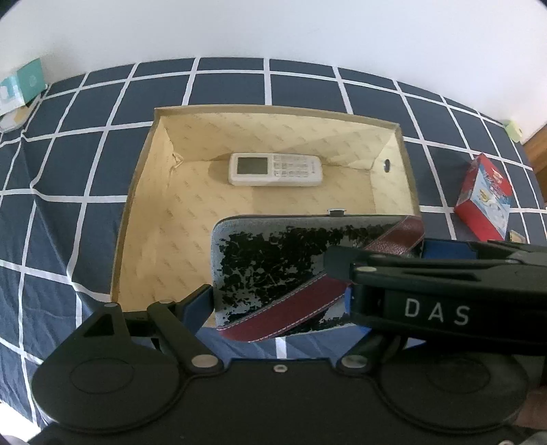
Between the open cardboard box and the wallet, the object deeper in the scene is the open cardboard box.
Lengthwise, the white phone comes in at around 13 cm.
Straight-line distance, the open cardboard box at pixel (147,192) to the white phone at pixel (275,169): 17 cm.
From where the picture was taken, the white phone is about 33 cm away.
